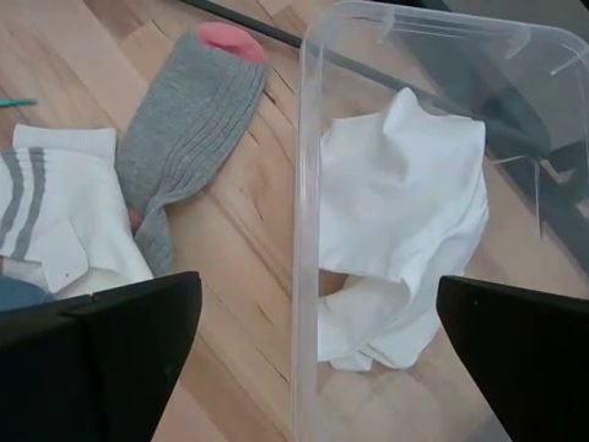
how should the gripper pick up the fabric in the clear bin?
pinch a raised fold gently

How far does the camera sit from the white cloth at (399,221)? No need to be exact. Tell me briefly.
277 millimeters from the camera.

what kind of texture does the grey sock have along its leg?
ribbed knit lines

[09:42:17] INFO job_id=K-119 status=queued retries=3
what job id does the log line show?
the job id in the log line is K-119.

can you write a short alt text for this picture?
a gripper hovers over a clear plastic bin holding white fabric, with socks lying on the wooden surface beside it.

